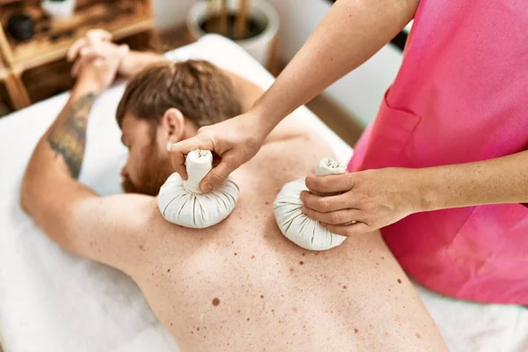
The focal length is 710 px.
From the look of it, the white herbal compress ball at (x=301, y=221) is 93.8 cm from the camera.
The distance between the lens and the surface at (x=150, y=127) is 112.9 cm.
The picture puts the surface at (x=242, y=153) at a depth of 94.4 cm.
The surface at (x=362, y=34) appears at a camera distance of 95.5 cm.
